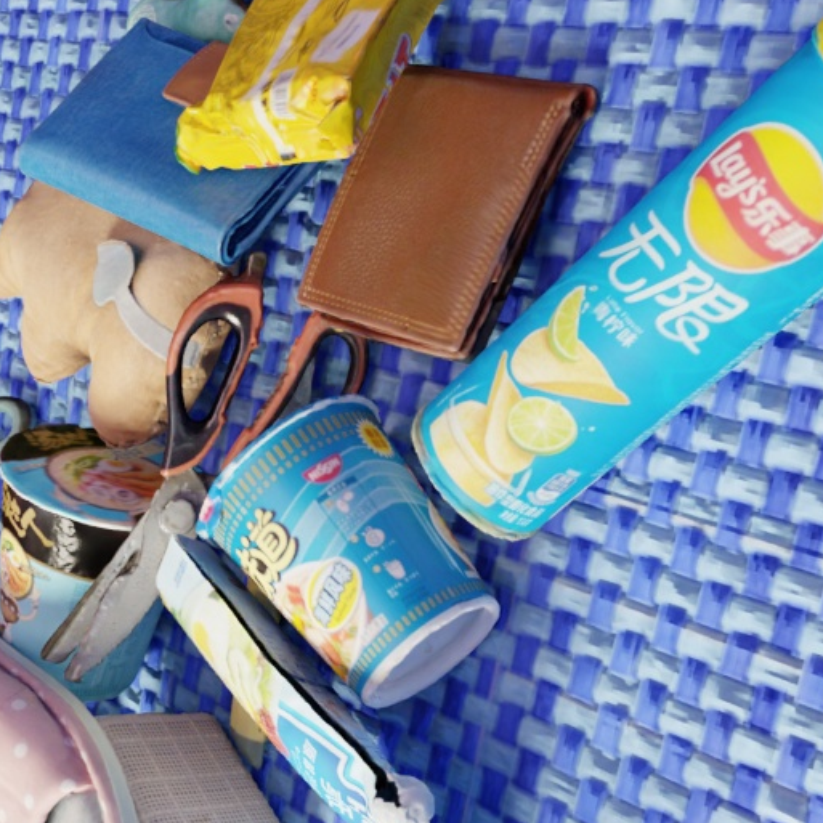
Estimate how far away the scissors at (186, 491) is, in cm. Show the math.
Opposite edges: (341, 325), (39, 653)
Actual size across the view ≈ 20.7 cm
Apparent size = √((341 - 39)² + (653 - 325)²) = 446 px
Focal length ≈ 1470 px
Distance = focal length · actual size / apparent size = 1470 · 20.7 / 446 = 68.2 cm
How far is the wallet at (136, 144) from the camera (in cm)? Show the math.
Opposite edges: (81, 79), (257, 243)
Actual size across the view ≈ 11.5 cm
Apparent size = √((257 - 81)² + (243 - 79)²) = 241 px
Distance = focal length · actual size / apparent size = 1470 · 11.5 / 241 = 70.1 cm
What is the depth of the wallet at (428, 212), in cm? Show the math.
Opposite edges: (500, 75), (374, 340)
Actual size across the view ≈ 12.4 cm
Apparent size = √((500 - 374)² + (340 - 75)²) = 293 px
Distance = focal length · actual size / apparent size = 1470 · 12.4 / 293 = 62.2 cm
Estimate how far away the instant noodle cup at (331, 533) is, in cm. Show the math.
Opposite edges: (260, 434), (466, 657)
Actual size across the view ≈ 13.1 cm
Apparent size = √((466 - 260)² + (657 - 434)²) = 304 px
Distance = focal length · actual size / apparent size = 1470 · 13.1 / 304 = 63.3 cm
